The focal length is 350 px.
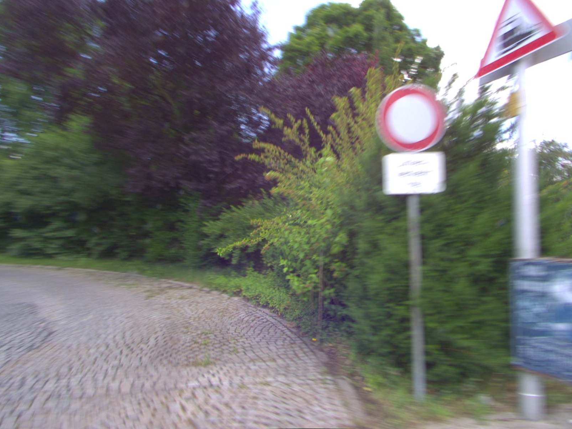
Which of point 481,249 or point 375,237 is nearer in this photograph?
point 481,249

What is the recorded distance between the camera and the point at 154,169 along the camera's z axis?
11376 millimetres

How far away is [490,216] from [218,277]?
7.13 meters

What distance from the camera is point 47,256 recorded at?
1503cm

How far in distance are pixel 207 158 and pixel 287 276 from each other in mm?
4732

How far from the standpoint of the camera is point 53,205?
1528 centimetres

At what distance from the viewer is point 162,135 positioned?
11.4 meters

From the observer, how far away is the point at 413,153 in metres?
3.13

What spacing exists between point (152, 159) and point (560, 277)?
1268 cm

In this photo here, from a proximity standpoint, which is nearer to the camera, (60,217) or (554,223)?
(554,223)

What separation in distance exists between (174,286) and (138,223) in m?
5.23

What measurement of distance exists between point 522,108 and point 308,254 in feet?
11.1

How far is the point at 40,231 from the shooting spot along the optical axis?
15.4 m

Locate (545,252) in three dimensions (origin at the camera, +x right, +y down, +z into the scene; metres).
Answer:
(2.43, 0.34, 3.14)

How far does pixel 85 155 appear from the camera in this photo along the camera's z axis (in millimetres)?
12421

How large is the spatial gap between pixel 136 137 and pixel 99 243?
5.64m

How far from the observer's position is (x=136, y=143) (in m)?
11.6

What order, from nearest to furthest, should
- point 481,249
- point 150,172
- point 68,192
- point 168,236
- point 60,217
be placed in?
point 481,249 → point 150,172 → point 168,236 → point 68,192 → point 60,217

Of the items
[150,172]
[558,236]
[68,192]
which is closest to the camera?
[558,236]

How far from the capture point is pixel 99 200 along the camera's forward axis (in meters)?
14.9

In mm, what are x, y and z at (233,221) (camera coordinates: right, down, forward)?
(-1475, 200, 10047)

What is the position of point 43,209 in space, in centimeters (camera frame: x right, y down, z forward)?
(-1028, -19, 1564)

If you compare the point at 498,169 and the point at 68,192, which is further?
the point at 68,192
